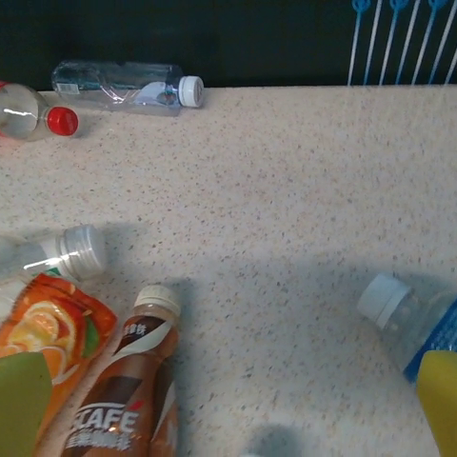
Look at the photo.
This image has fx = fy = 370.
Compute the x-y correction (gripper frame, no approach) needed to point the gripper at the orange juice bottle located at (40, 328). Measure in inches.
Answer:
Left 4.4 inches and down 3.0 inches
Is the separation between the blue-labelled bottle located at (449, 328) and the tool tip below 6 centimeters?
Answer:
No
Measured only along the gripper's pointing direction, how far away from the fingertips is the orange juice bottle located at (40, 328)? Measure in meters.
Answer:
0.102 meters
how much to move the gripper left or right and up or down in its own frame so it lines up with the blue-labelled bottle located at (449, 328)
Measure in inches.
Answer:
Right 4.5 inches and down 2.3 inches
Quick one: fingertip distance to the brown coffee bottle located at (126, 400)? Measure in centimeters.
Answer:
12.6 centimeters
